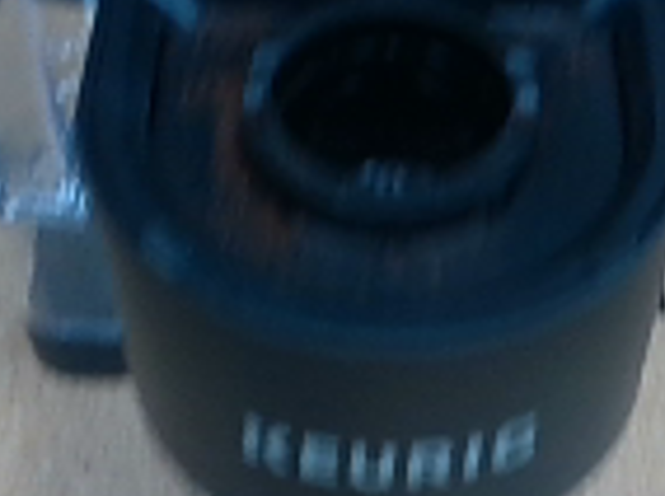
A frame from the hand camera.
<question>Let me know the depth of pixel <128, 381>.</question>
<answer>approximately 22.2 inches</answer>
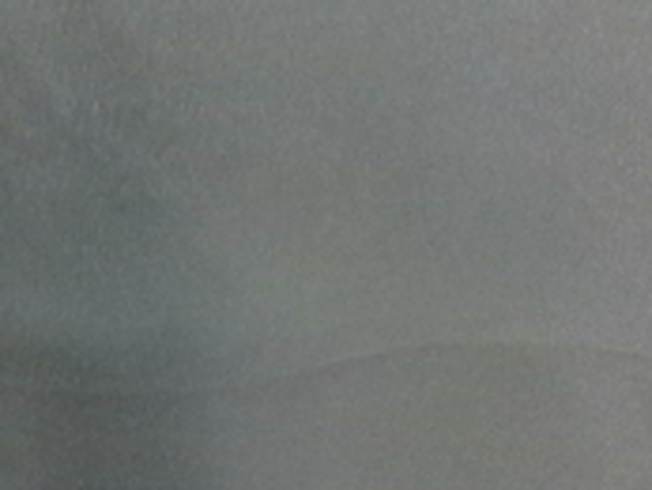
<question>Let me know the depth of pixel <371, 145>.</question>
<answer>approximately 11.7 inches</answer>
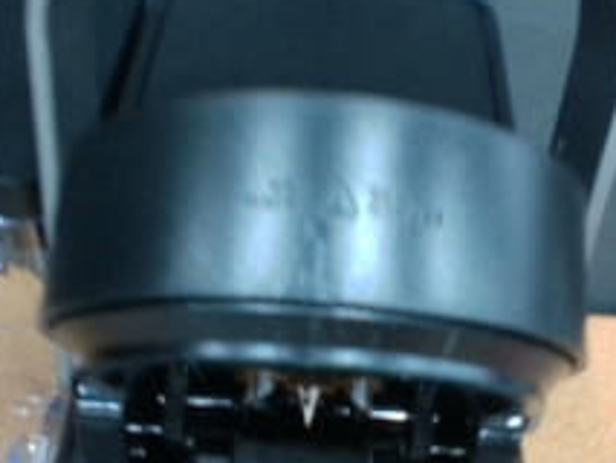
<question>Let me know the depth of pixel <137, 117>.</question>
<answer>approximately 5.8 inches</answer>
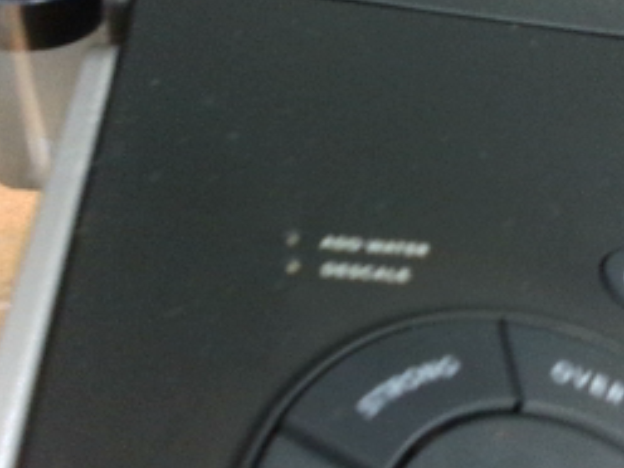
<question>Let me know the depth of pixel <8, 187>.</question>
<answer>approximately 7.1 inches</answer>
